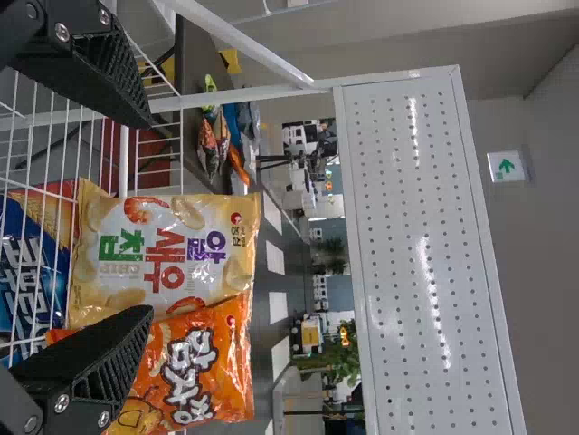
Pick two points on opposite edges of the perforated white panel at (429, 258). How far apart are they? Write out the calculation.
Physical span: about 18.7 cm
Endpoints: (352, 272), (493, 248)
Span in pixels = sqrt((493 - 352)^2 + (272 - 248)^2) = 143 px
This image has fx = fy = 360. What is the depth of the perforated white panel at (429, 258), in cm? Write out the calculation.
Distance from the camera = focal length * physical span / span in pixels = 360 * 18.7 / 143 = 47.1 cm
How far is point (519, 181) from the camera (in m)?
2.372
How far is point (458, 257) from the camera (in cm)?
47.3
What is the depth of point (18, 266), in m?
0.406
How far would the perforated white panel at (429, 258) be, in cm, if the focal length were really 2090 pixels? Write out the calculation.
Distance from the camera = focal length * physical span / span in pixels = 2090 * 18.7 / 143 = 273.3 cm
